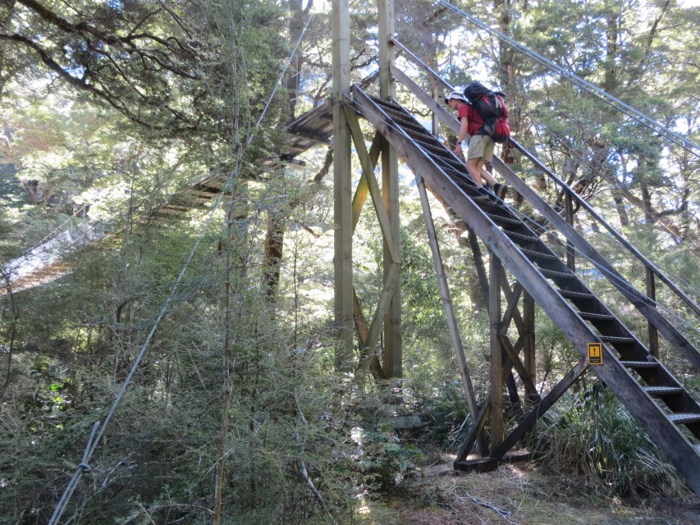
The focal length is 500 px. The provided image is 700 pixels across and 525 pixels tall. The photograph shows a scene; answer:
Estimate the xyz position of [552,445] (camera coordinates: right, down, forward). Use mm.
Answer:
(1886, 1706, 4558)

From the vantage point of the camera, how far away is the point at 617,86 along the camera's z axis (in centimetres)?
928

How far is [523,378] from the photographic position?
5341 mm

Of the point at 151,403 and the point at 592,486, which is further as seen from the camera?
the point at 592,486

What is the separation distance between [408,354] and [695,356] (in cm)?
473

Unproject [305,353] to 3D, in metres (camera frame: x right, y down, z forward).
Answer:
(-0.25, 0.53, 2.87)

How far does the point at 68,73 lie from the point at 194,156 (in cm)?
202

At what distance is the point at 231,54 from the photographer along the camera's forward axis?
294 centimetres

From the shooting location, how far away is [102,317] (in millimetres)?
3781

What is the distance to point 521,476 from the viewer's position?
4.38 meters

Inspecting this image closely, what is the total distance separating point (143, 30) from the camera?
6.23 meters

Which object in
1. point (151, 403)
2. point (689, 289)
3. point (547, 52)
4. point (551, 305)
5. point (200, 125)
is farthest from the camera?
point (547, 52)

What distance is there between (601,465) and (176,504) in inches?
139

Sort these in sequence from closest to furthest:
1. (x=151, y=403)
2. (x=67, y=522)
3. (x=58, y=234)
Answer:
(x=67, y=522)
(x=151, y=403)
(x=58, y=234)

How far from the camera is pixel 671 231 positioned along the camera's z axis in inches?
414

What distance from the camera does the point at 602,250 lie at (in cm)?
967

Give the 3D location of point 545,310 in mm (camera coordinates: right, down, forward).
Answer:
(1543, 380, 3884)

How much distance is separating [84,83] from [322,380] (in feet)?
17.0

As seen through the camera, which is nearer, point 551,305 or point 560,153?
point 551,305

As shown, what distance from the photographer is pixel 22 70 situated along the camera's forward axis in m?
6.71

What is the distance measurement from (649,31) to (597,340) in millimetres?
9941

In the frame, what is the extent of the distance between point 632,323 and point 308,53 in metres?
9.57

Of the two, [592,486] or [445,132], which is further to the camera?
[445,132]
